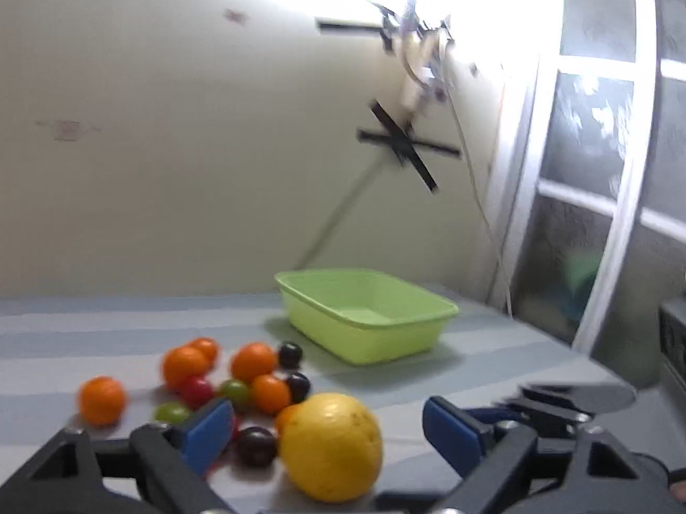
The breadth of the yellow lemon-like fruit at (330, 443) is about 0.061 m.
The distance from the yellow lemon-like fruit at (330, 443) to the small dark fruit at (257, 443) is 0.057 m.
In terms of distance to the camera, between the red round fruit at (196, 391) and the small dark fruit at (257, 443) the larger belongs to the red round fruit.
